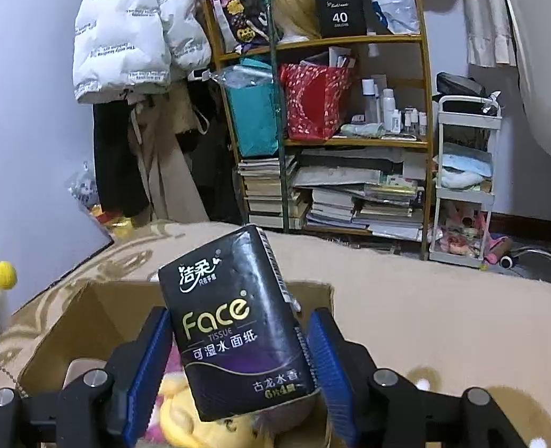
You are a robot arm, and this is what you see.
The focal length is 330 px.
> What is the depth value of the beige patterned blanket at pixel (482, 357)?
about 0.275 meters
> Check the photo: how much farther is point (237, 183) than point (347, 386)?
about 1.133 meters
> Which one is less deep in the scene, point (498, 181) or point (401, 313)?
point (401, 313)
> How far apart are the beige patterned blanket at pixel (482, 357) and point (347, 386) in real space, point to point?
about 0.302 meters
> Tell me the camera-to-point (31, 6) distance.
about 0.788 meters
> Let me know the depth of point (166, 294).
about 0.116 meters
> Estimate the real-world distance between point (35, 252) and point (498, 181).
about 1.805 meters
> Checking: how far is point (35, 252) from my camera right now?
about 1.014 meters
